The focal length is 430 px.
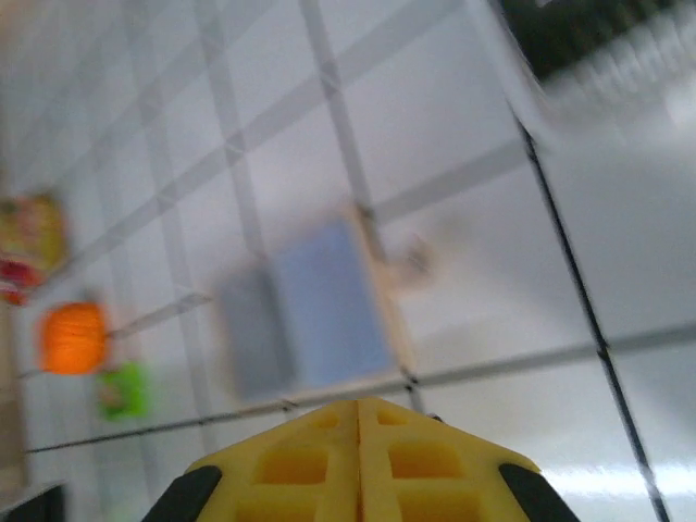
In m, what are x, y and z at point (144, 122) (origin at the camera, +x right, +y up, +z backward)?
(-0.201, 0.141, -0.420)

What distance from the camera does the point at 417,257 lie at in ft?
0.80

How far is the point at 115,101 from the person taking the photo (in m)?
0.46

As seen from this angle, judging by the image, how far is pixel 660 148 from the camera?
17.8 cm

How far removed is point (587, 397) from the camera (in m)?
0.19

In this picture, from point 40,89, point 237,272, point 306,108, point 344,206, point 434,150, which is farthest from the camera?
point 40,89

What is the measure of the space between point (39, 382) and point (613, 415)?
655mm

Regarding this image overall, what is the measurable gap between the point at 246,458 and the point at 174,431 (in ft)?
1.19

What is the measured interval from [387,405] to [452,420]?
0.532ft

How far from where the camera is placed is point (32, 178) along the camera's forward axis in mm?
594

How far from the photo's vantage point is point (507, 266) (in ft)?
0.70

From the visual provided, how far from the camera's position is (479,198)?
0.22 meters

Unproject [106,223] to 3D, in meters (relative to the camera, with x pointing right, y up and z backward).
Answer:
(-0.262, 0.046, -0.463)

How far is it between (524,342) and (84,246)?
0.49 meters

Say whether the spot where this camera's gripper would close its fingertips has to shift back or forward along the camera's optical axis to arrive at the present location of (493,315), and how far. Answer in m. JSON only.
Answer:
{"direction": "forward", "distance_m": 0.125}

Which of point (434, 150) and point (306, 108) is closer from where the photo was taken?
point (434, 150)

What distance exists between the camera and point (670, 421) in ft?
0.57

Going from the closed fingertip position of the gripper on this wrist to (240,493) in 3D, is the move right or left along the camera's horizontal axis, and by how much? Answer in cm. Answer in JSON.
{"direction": "left", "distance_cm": 1.7}

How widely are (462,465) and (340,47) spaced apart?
275mm

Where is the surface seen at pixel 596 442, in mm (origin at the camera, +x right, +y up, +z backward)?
(111, -79, -190)

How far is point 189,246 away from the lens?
1.224ft

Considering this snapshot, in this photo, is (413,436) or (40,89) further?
(40,89)

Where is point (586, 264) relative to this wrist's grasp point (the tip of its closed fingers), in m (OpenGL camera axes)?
(0.106, 0.035, -0.101)

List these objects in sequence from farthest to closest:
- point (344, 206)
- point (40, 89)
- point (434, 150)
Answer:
point (40, 89), point (344, 206), point (434, 150)

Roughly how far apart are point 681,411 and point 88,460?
551mm

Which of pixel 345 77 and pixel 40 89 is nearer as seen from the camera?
pixel 345 77

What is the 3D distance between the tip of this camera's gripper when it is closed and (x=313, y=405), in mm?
205
